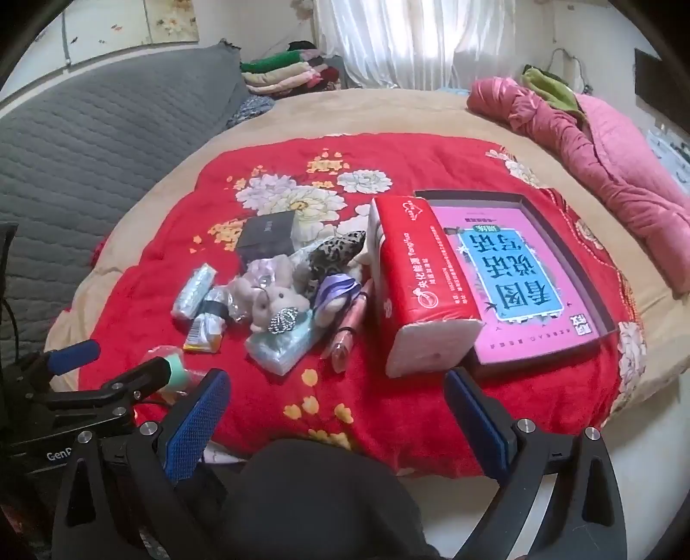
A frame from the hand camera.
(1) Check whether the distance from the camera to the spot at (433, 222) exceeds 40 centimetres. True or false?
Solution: False
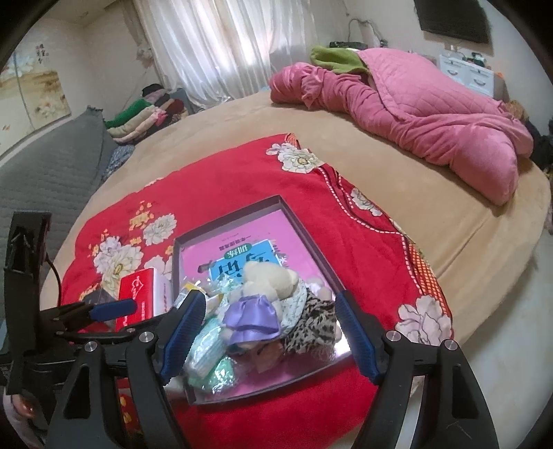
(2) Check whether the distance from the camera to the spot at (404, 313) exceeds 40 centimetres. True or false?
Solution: False
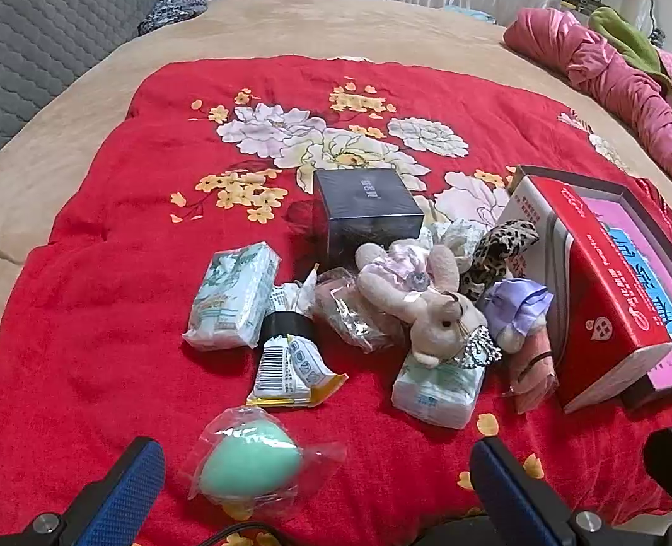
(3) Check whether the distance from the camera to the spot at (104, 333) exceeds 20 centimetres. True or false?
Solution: True
